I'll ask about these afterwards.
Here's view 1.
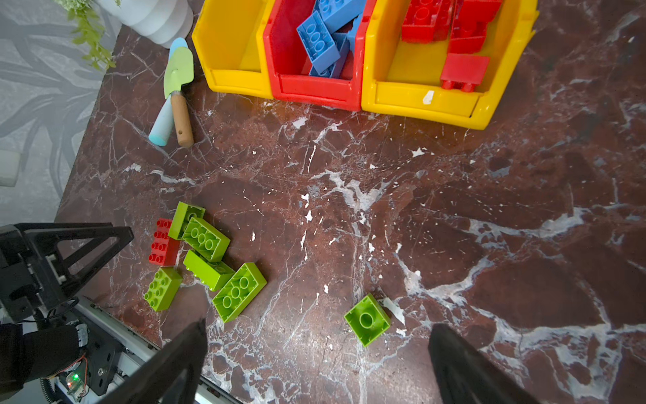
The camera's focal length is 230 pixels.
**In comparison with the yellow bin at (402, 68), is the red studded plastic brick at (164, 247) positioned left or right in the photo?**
left

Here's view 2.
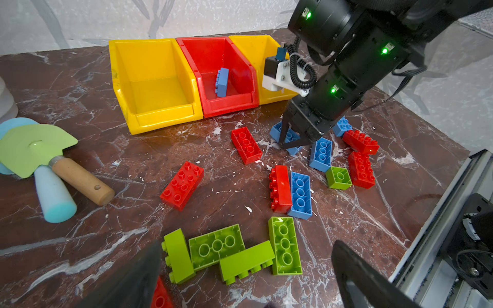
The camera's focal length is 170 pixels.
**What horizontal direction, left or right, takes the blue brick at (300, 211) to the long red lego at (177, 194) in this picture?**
left

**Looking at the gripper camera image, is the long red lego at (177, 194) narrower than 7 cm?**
yes

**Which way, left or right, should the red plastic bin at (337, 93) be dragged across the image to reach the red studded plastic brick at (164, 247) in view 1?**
left

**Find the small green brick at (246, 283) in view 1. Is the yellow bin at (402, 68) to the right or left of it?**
right

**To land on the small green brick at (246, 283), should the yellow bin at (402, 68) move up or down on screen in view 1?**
down

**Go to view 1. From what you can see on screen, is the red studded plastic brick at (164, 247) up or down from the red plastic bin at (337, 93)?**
down

